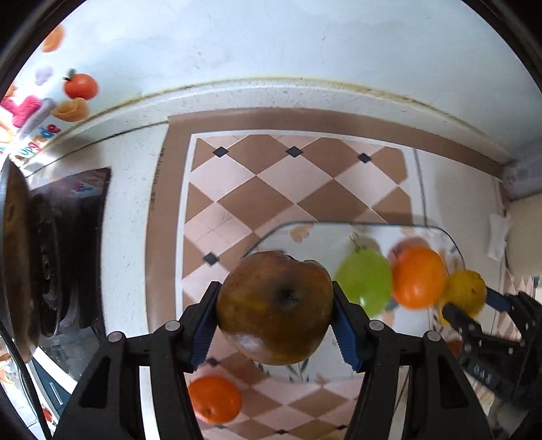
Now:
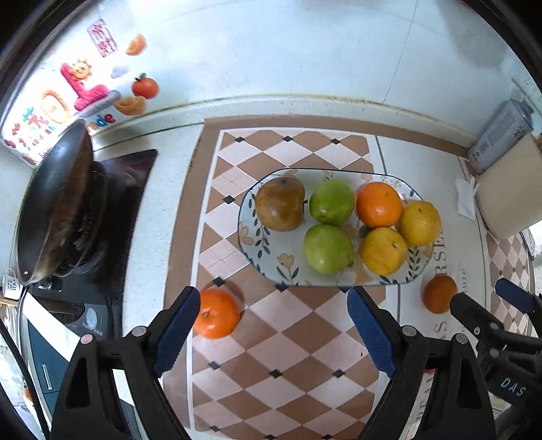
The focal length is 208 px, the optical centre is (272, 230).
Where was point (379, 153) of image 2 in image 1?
[418, 179]
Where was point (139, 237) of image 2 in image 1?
[108, 297]
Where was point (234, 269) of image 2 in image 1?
[229, 351]
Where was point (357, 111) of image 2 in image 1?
[395, 112]
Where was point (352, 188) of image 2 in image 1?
[387, 245]
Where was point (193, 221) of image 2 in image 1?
[168, 287]
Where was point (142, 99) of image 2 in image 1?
[81, 100]
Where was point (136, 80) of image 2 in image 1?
[66, 80]
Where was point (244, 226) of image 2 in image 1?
hidden
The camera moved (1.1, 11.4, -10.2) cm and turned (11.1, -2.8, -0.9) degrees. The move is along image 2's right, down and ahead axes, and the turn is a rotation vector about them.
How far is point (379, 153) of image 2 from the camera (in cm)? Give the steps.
Same point in image 1: (418, 179)
Lens distortion: too large to triangulate
Estimated depth ~ 31.3 cm
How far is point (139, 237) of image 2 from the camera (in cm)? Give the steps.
Same point in image 1: (108, 297)
Lens distortion: too large to triangulate
Estimated depth ~ 29.5 cm
